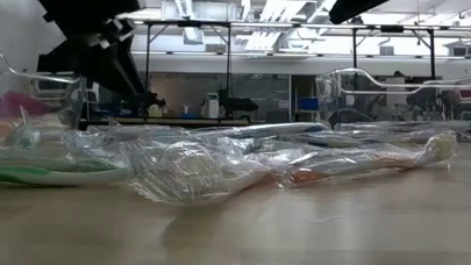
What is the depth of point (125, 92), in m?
0.48
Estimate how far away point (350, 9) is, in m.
0.37
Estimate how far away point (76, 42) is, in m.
0.39
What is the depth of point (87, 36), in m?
0.40
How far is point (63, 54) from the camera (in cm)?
39.6
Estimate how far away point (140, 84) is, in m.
0.51
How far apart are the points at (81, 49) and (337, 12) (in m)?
0.26
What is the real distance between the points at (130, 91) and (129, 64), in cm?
4.9
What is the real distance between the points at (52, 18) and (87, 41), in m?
0.10
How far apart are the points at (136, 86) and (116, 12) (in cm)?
11.1
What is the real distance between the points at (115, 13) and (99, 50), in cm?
4.9
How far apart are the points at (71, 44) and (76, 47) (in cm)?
0.5
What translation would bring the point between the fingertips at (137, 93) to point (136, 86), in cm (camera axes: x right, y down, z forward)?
-0.4, -0.9, 1.4
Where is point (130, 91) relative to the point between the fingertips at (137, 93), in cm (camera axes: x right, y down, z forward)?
-0.4, -0.4, -2.3
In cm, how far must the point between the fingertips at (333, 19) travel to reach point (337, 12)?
3.3
